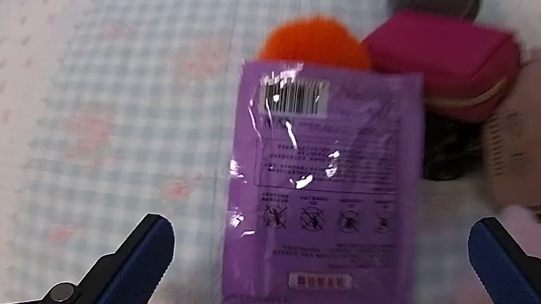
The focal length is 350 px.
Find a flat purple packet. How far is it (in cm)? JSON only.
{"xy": [323, 192], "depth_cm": 16.9}
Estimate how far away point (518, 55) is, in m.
0.20
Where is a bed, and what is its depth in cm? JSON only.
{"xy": [95, 11], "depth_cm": 27.5}
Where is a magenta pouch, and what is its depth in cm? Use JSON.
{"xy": [442, 56], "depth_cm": 20.3}
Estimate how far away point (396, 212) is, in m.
0.17
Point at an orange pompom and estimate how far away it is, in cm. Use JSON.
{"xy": [312, 42], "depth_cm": 19.9}
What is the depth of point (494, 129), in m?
0.20
